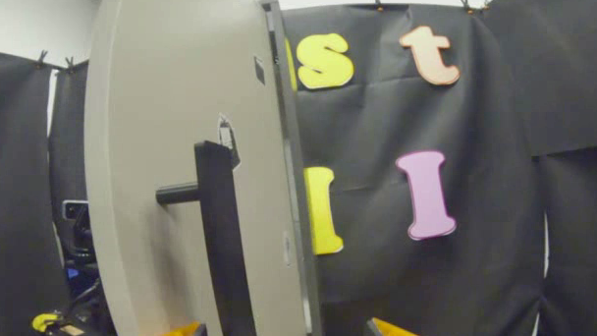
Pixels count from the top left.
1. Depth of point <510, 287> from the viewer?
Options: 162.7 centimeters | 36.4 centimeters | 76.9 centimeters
76.9 centimeters
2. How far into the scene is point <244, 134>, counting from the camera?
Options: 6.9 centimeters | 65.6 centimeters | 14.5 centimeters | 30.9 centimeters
30.9 centimeters
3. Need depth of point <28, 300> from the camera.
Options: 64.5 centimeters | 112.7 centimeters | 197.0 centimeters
64.5 centimeters
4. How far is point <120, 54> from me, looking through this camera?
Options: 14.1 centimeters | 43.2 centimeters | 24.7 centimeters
14.1 centimeters
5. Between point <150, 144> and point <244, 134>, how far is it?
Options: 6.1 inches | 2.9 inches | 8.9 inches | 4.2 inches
6.1 inches
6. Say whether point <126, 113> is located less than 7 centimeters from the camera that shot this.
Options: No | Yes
No
